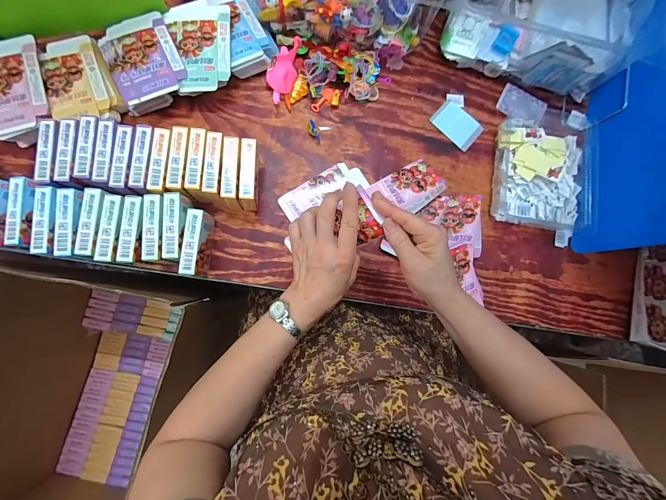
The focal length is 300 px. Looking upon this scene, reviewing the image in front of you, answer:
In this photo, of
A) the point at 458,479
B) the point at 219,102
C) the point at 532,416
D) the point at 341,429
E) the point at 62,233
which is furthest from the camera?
the point at 219,102

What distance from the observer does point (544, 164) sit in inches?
20.82

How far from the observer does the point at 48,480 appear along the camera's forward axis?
0.728 meters

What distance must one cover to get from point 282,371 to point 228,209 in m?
0.266

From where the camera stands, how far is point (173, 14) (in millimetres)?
490

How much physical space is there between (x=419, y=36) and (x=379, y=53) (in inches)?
2.85

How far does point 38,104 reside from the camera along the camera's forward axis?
44.6 centimetres

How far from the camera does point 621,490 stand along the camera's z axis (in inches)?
8.10

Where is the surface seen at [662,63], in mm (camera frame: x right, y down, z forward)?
(495, -281, 448)

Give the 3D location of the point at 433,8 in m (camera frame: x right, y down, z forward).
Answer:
(0.157, -0.378, 0.467)

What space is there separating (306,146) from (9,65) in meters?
0.453

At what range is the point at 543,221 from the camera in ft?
1.720

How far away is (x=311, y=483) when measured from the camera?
0.650 feet

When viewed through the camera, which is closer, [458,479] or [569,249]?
[458,479]

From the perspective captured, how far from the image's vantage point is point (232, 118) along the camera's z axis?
20.08 inches

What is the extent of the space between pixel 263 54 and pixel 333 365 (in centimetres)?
49.9

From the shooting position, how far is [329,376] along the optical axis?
1.208 feet

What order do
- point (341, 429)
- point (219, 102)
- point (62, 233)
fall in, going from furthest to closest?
point (219, 102)
point (62, 233)
point (341, 429)

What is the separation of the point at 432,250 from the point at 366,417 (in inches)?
7.14

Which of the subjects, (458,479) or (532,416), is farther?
(532,416)

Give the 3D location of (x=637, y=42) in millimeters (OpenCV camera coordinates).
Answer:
(514, -351, 504)

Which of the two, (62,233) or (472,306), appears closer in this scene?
(472,306)

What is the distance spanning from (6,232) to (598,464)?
683 millimetres
